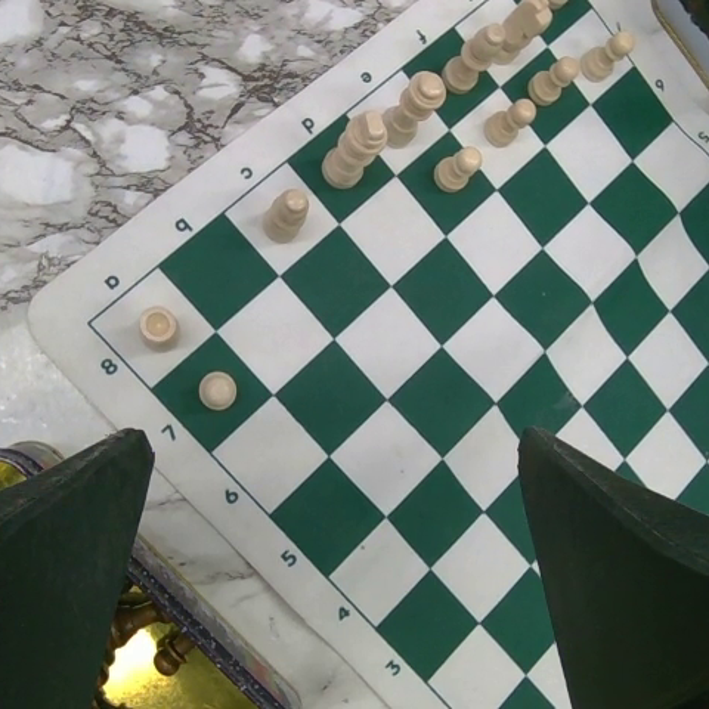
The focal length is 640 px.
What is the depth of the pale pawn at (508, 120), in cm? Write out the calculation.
Actual span ≈ 2.8 cm
Endpoints: (488, 141), (529, 101)
Span in the image = √((529 − 488)² + (141 − 101)²) = 57 px
Distance = focal length × actual span ÷ span in the image = 640 × 2.8 ÷ 57 = 31.4 cm
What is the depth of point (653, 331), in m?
0.335
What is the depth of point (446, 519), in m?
0.299
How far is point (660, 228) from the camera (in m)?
0.338
